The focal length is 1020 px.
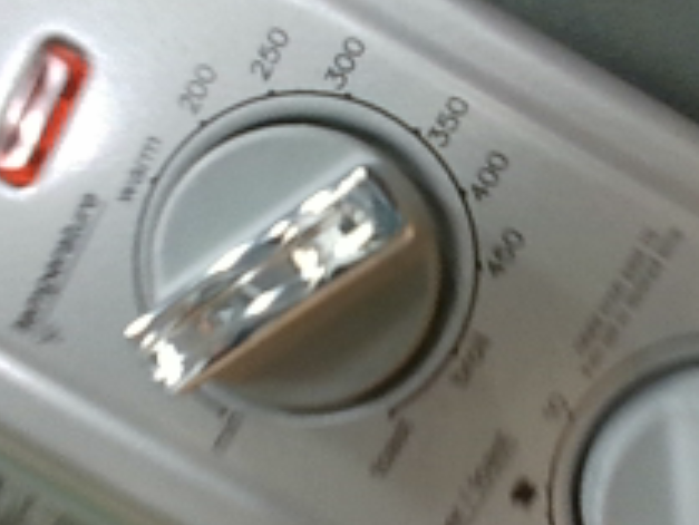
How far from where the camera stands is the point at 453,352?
12.9cm

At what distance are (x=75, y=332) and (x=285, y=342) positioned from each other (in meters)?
0.03

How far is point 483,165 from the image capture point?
0.12 meters

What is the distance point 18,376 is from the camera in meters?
0.14

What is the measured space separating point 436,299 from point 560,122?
26mm

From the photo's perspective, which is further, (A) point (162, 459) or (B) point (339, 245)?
(A) point (162, 459)

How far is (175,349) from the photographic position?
0.378 ft

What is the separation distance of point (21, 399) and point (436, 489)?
0.06 meters

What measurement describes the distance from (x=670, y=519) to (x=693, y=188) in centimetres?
4.1

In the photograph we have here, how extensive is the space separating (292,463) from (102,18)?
0.201 feet

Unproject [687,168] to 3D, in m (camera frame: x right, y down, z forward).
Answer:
(0.041, -0.011, 0.123)

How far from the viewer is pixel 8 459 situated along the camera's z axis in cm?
14.1

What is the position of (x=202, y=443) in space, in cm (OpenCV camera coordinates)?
(-1.9, 2.4, 13.4)

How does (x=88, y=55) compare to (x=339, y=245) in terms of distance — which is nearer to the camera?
(x=339, y=245)

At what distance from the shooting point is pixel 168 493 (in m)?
0.14

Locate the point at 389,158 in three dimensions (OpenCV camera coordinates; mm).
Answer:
(5, -13, 125)

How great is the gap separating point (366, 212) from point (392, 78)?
22mm

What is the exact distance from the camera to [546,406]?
12.9 cm

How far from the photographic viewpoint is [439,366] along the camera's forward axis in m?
0.13

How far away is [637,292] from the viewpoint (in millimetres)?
126
